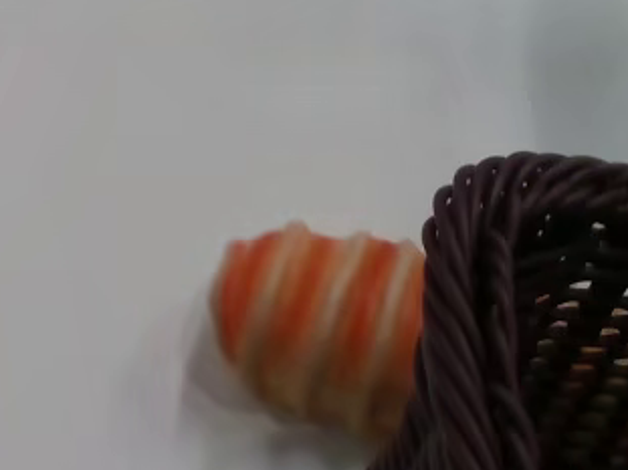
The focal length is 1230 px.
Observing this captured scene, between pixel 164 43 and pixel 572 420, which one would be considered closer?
pixel 572 420

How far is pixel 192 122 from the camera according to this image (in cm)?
49.3

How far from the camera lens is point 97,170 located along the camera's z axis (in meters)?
0.47

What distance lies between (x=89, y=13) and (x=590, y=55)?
0.709 feet

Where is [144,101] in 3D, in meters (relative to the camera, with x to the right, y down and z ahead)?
(-0.069, -0.054, 0.496)

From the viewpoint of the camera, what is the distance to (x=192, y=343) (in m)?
0.43

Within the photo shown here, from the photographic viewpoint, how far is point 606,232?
0.32 m

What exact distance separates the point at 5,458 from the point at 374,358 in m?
0.12

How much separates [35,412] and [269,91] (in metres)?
0.17

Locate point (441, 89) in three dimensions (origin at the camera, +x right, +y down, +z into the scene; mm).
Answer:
(53, -61, 520)

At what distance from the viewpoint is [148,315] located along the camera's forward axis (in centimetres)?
43.1

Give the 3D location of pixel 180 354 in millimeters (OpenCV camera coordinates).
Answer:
(-46, 41, 423)

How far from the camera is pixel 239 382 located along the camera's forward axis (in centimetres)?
41.8

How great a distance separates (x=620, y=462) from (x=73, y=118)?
0.805 ft

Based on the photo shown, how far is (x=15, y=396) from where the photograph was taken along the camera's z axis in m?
0.41

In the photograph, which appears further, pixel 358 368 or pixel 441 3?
pixel 441 3

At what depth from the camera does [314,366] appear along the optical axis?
1.265 feet

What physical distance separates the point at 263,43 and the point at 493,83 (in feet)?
0.32

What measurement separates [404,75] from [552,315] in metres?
0.20

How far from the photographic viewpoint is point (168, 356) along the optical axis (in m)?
0.42
